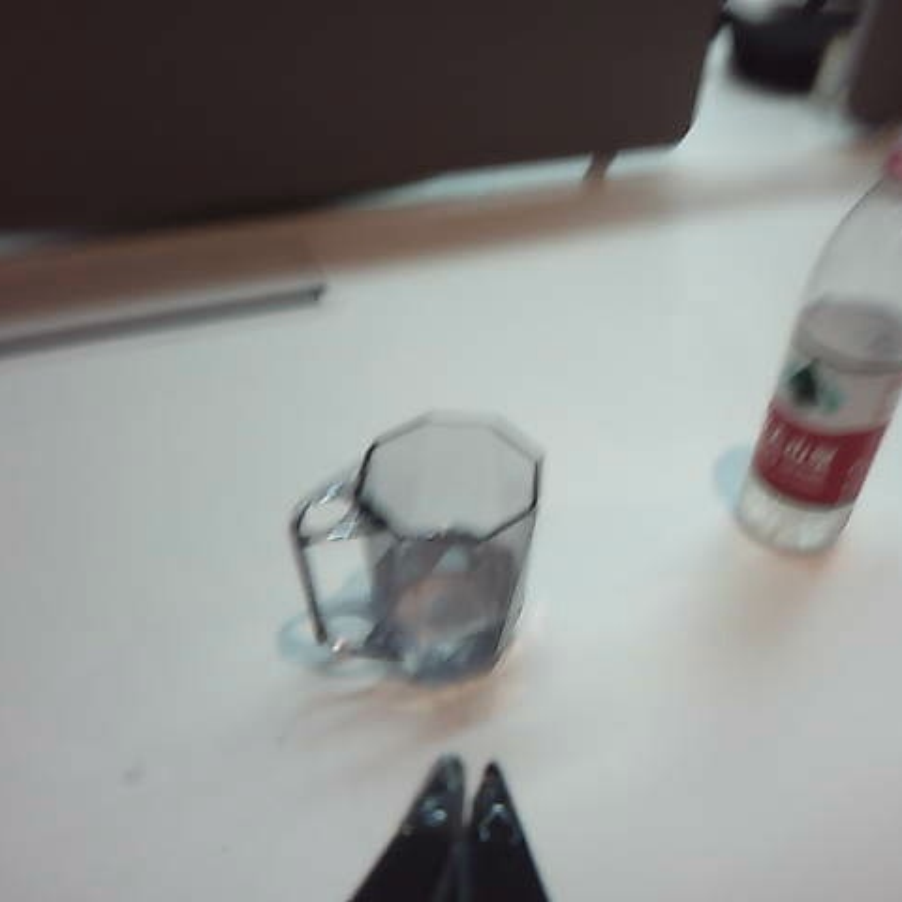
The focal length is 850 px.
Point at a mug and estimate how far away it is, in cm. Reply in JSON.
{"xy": [438, 498], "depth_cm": 41.4}
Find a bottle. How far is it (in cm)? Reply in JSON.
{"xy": [878, 277], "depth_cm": 39.4}
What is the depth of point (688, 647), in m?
0.435
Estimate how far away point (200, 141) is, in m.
0.661
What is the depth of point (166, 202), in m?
0.682
